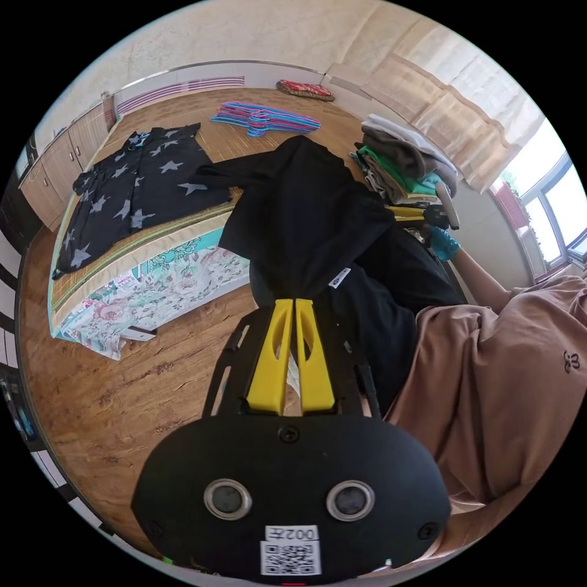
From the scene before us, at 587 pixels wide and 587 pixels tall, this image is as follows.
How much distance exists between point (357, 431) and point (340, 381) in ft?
0.080

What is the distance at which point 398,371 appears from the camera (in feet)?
0.766

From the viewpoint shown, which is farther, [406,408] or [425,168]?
[425,168]

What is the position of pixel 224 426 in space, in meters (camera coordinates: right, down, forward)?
(-0.025, 0.043, 0.046)

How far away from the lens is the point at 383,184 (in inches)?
21.42

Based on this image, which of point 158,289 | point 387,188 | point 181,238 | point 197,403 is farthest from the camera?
point 197,403

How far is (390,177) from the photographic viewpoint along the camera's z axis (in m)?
0.492

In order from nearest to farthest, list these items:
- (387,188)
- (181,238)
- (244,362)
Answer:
(244,362) → (181,238) → (387,188)

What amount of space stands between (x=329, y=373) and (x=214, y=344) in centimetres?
89.4

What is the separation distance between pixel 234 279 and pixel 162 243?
0.338 m

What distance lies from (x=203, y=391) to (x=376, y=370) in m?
0.856

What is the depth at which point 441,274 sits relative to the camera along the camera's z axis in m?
0.347

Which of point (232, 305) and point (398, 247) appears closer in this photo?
point (398, 247)

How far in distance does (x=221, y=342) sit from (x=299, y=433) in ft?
2.954

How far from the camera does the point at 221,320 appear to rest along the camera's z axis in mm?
865

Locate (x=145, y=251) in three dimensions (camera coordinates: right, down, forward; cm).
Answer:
(-33.6, -10.6, 28.7)

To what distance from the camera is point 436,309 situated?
0.288 metres

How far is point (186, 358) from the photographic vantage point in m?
0.759

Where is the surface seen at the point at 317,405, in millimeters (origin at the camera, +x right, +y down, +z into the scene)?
(8, 42, 60)

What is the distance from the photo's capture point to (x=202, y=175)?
1.202ft

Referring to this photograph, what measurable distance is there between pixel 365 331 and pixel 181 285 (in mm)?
487

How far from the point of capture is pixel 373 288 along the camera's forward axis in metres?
0.297
